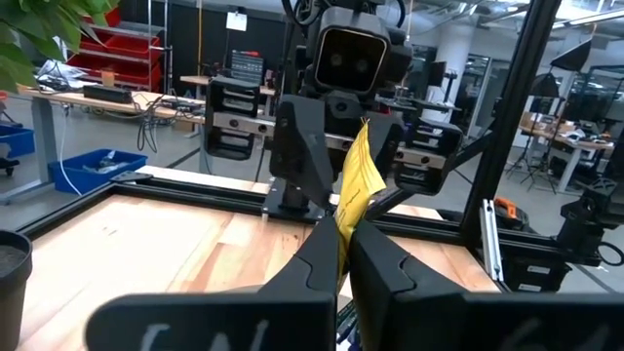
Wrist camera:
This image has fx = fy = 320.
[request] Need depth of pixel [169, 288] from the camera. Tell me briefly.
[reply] The distance between the lens and pixel [169, 288] is 40.8 cm.
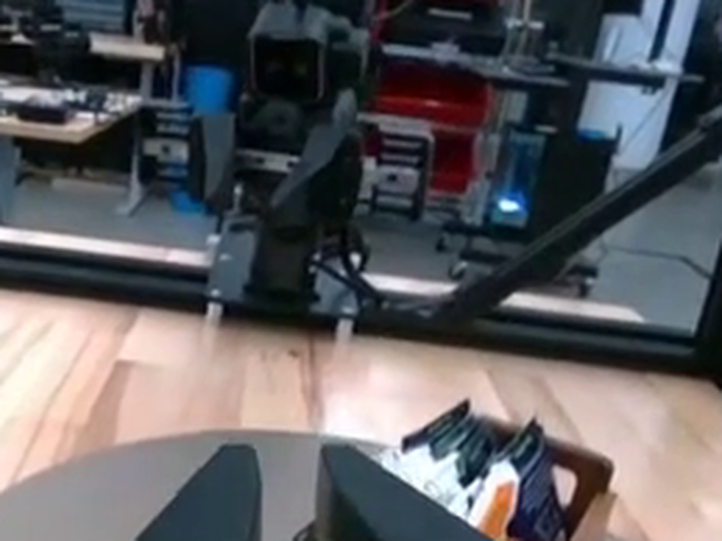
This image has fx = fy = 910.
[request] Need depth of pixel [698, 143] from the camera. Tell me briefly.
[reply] The distance between the lens and pixel [698, 143] is 74.5 cm.
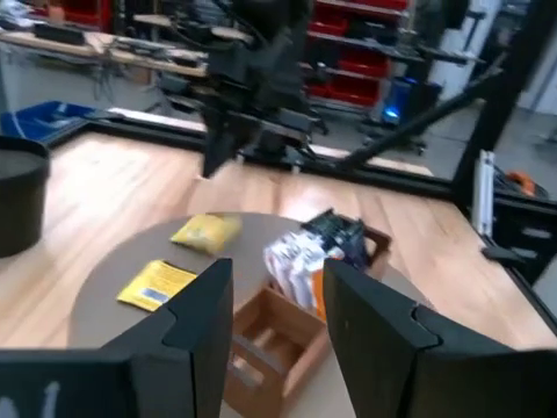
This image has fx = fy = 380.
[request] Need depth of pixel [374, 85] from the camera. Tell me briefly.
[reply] The distance between the lens and pixel [374, 85] is 404.5 cm.
